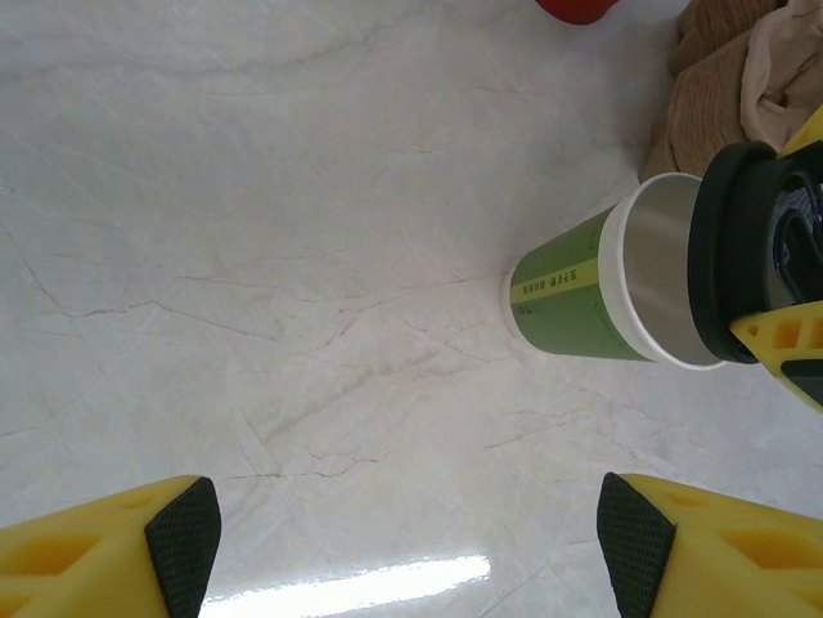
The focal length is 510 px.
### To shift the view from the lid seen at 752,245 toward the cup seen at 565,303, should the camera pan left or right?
Left.

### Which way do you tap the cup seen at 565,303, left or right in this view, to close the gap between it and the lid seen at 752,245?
Right.

